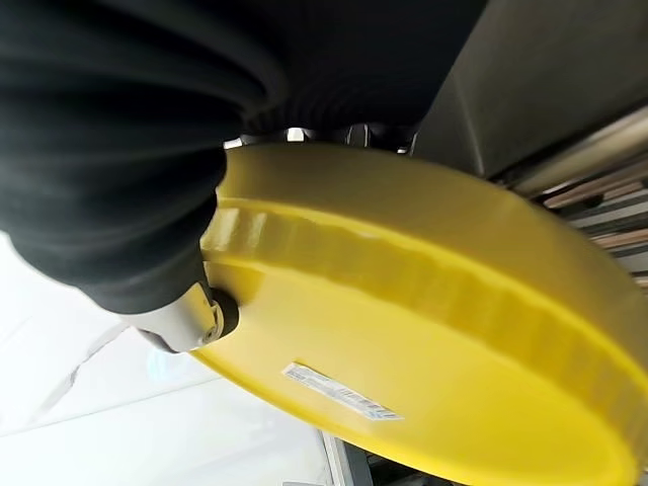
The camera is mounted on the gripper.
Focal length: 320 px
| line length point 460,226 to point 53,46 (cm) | 8.4 |
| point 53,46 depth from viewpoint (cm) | 3.5 |
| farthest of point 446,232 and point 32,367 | point 32,367 |
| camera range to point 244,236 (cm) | 8.8 |
